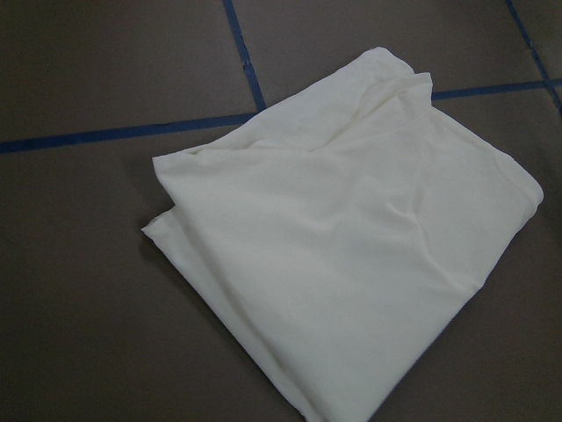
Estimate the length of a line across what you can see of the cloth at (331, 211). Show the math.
Physical span ≈ 26.0 cm
Endpoints: (244, 125), (445, 324)
Apparent span = √((445 - 244)² + (324 - 125)²) = 283 px
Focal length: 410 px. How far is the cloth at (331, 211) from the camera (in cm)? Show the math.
Distance from the camera = focal length · physical span / apparent span = 410 · 26.0 / 283 = 37.7 cm
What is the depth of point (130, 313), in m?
0.313
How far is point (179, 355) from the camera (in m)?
0.313
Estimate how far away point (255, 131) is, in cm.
37.6
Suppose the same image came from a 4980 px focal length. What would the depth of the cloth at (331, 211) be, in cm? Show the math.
Distance from the camera = focal length · physical span / apparent span = 4980 · 26.0 / 283 = 457.5 cm
